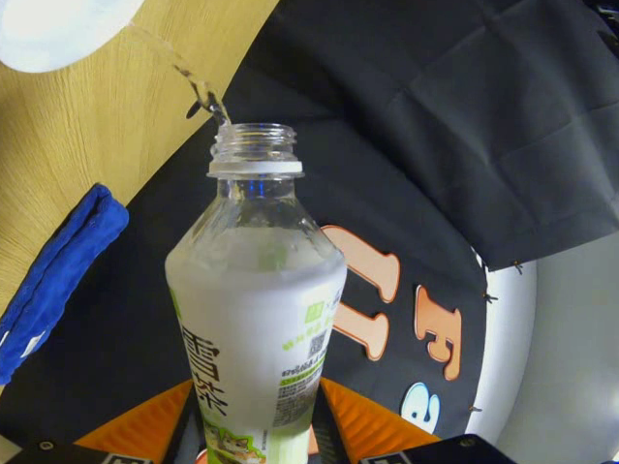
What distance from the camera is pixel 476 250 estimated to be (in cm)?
126.6

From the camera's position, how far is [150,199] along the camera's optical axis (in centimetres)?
56.8

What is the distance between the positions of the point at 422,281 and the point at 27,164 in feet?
3.246

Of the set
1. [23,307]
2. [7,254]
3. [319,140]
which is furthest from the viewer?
[319,140]

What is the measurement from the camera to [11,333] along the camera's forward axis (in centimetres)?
25.6

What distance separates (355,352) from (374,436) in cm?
62.6

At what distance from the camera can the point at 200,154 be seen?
25.65 inches

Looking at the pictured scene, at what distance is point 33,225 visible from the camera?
245 mm

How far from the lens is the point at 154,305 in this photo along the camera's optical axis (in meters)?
0.481

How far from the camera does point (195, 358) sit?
90mm

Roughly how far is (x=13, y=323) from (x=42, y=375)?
0.470 feet

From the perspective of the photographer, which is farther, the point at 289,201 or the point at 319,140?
the point at 319,140

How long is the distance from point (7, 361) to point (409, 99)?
3.738 ft

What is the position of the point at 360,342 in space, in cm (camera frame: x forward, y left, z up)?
(67.8, -12.9, -28.9)

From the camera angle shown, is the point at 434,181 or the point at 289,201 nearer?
the point at 289,201

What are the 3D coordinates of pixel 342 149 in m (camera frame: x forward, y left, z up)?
(0.894, -0.105, 0.277)

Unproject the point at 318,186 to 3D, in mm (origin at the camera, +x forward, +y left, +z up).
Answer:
(784, -25, 132)

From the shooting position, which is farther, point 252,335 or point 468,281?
point 468,281

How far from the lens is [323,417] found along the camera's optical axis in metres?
0.103

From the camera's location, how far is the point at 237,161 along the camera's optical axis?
89mm

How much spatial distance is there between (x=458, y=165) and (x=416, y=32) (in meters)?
0.502

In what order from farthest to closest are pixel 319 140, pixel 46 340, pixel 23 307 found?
pixel 319 140 → pixel 46 340 → pixel 23 307

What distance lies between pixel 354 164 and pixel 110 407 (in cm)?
90.2
